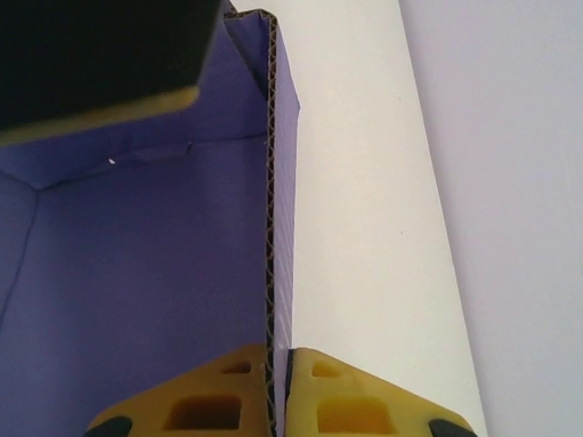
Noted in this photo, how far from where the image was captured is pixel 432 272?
445 mm

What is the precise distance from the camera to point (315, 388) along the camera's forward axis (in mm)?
74

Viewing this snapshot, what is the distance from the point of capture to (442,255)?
1.541 ft

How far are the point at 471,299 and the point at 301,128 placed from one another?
0.307m

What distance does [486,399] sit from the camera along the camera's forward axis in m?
0.504

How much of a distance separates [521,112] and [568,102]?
3.8 cm

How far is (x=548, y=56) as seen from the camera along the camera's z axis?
1.285ft

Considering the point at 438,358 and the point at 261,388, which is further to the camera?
the point at 438,358

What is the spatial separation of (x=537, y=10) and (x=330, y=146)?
0.782ft

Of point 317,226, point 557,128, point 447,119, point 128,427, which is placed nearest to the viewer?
point 128,427

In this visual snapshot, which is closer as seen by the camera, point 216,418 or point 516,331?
point 216,418

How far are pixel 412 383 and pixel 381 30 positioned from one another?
0.324 meters

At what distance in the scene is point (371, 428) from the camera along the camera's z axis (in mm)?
74

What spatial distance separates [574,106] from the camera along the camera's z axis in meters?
0.388

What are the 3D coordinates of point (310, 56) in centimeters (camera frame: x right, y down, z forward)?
(1.4, -11.7, 31.8)

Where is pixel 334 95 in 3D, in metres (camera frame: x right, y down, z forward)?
(0.033, -0.094, 0.338)

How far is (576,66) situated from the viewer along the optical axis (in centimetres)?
38.0

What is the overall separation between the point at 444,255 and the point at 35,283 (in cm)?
40.7

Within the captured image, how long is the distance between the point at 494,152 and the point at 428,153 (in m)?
0.066

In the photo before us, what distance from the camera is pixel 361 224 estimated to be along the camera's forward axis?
34.5cm

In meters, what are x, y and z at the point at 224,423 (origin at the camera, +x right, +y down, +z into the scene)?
(-0.011, 0.034, 0.074)

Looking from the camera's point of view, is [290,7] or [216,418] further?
[290,7]

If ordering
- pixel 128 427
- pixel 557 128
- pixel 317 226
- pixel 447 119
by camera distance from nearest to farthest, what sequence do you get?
pixel 128 427 → pixel 317 226 → pixel 557 128 → pixel 447 119
